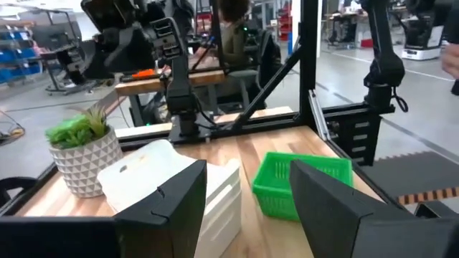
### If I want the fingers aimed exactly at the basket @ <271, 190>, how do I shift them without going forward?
right by 2.1 inches; down by 6.3 inches

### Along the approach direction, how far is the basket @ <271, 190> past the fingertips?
8.6 inches

